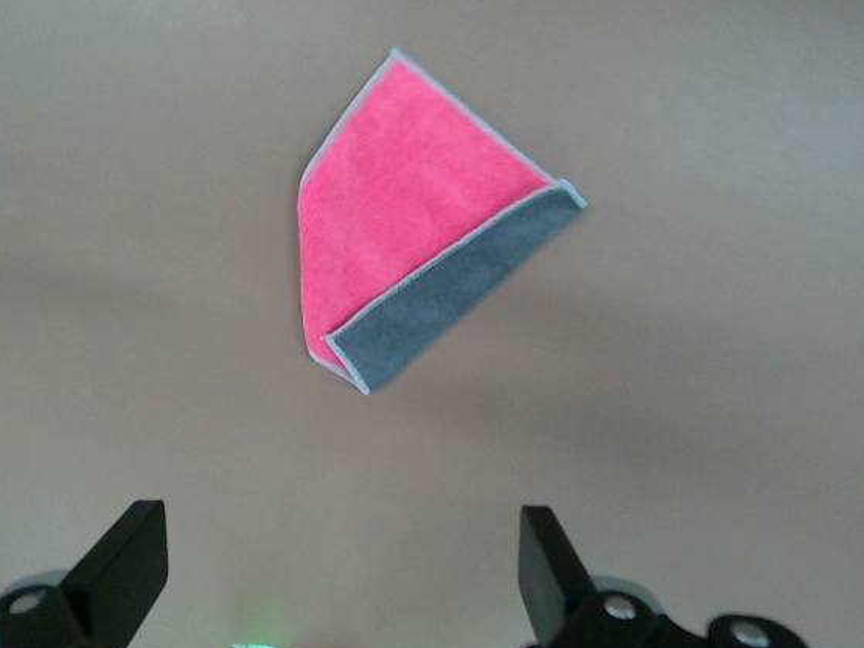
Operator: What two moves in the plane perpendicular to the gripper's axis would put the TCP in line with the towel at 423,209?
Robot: You'd move 43 millimeters right and 93 millimeters up.
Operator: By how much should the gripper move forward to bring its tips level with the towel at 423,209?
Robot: 343 millimeters in the pointing direction.
